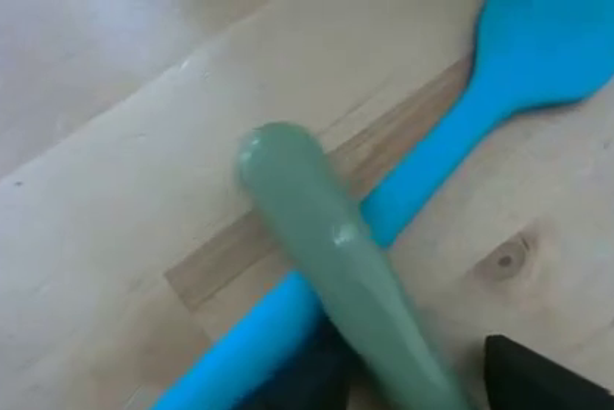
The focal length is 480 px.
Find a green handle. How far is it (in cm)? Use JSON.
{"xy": [305, 205], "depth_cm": 9.8}
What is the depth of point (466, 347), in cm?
10.9
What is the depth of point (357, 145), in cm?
11.5
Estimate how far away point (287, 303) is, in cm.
10.0
